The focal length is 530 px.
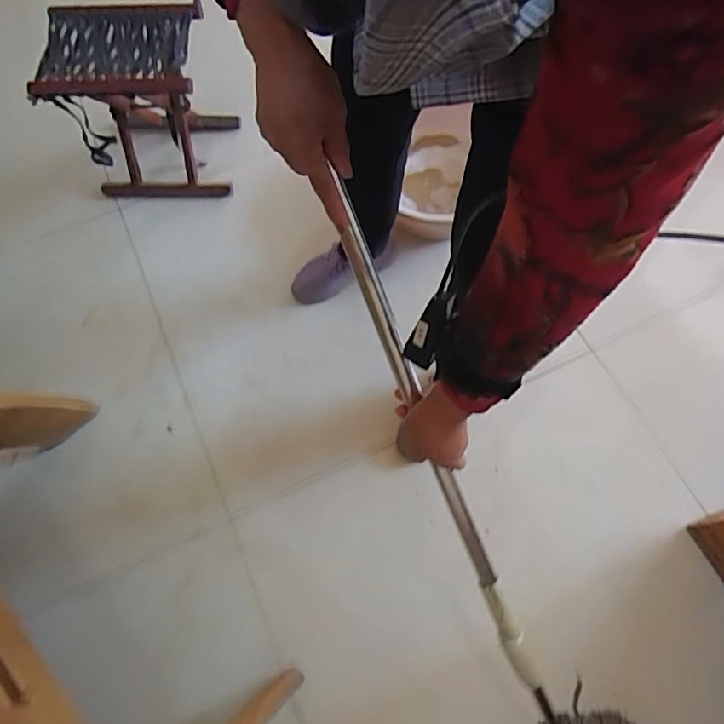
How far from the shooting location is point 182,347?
3.866 ft

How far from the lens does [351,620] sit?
3.234 feet

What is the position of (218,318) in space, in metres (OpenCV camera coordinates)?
(-0.325, -0.097, 1.201)

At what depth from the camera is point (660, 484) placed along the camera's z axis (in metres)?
1.016

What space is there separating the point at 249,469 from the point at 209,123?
917 millimetres

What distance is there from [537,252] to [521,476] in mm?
788

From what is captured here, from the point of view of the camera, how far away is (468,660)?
94.5 cm

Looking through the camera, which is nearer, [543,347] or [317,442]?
[543,347]

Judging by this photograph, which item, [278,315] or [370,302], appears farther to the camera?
[278,315]

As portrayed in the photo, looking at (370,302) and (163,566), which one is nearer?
(370,302)

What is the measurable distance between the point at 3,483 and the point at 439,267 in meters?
1.021

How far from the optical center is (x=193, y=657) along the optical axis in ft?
2.953

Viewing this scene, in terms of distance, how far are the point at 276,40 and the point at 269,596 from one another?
0.891m

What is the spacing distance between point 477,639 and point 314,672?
0.961 ft

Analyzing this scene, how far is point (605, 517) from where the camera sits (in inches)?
39.79

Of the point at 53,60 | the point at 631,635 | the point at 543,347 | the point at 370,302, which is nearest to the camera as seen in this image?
the point at 543,347

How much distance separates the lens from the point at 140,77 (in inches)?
42.08

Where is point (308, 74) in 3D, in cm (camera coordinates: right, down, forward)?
(-4.3, -23.0, 42.5)

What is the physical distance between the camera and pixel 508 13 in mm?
203

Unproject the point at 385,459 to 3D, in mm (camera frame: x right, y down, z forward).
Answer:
(46, 194, 1069)

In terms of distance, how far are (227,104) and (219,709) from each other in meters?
1.360

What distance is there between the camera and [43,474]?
1.075m

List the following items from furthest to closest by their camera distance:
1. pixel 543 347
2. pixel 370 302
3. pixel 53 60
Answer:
pixel 53 60 → pixel 370 302 → pixel 543 347
